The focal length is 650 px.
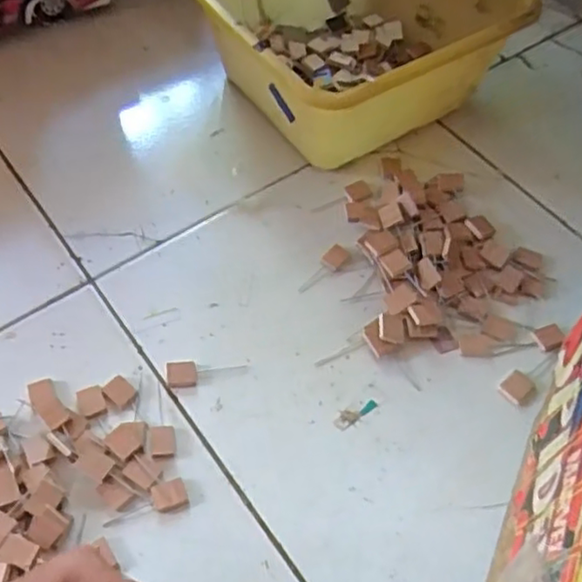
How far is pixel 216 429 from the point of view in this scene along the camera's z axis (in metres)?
0.508

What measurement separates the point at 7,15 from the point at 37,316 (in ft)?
1.268

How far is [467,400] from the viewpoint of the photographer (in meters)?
0.527

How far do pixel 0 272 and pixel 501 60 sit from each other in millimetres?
597

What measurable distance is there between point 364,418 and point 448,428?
0.066 meters

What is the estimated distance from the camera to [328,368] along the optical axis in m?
0.537

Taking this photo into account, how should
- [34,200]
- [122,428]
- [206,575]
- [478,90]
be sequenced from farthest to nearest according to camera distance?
[478,90] > [34,200] > [122,428] > [206,575]

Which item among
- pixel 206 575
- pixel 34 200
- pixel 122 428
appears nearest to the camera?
pixel 206 575

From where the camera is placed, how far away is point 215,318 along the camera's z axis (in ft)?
1.858

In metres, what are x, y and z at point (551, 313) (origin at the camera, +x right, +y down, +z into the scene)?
(0.228, 0.020, 0.574)

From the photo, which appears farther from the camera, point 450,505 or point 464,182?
point 464,182

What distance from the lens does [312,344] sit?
0.548m

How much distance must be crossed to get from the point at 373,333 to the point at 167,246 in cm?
20.9

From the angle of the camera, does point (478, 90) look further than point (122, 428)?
Yes

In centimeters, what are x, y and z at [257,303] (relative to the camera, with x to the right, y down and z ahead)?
(-3.0, 1.2, 57.3)

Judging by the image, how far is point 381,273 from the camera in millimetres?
587

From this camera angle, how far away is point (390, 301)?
1.834 feet

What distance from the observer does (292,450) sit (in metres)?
0.499

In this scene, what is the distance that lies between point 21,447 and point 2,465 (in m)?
0.021

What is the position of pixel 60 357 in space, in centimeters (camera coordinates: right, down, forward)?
(-19.4, 5.7, 54.0)

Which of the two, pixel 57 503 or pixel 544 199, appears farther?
pixel 544 199

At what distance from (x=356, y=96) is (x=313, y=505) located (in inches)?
12.96

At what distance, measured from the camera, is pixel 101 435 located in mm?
497
